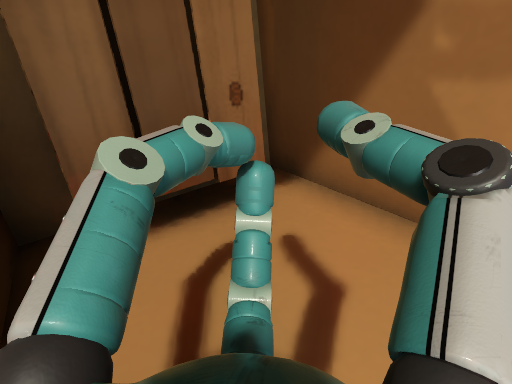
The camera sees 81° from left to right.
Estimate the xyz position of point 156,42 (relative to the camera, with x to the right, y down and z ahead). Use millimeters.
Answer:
(-81, -121, 244)

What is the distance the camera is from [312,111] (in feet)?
1.136

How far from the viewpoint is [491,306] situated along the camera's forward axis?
5.0 cm

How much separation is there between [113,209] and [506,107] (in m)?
0.239

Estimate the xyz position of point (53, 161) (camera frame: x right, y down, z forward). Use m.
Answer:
(-0.206, -0.031, 0.307)

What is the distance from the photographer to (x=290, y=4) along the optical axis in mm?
325

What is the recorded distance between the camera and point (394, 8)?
9.25 inches

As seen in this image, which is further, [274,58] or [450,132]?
[274,58]

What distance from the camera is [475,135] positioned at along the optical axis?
21.4 centimetres

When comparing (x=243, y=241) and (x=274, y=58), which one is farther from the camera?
(x=274, y=58)

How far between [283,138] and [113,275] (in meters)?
0.368

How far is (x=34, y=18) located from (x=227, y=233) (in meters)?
0.218

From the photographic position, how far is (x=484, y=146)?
70 mm

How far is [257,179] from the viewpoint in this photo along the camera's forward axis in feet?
0.438

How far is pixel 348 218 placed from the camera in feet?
0.972

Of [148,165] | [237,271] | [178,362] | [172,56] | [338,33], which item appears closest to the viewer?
[148,165]

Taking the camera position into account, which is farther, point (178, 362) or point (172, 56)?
point (172, 56)

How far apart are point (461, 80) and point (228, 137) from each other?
0.191 metres

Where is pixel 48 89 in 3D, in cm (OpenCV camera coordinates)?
(-14.9, -7.3, 21.6)

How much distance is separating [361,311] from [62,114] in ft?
0.829

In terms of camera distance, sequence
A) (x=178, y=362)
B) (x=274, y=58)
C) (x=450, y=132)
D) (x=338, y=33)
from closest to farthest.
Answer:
(x=178, y=362) → (x=450, y=132) → (x=338, y=33) → (x=274, y=58)

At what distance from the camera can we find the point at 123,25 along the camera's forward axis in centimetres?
22.9

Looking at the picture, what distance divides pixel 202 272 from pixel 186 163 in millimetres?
166
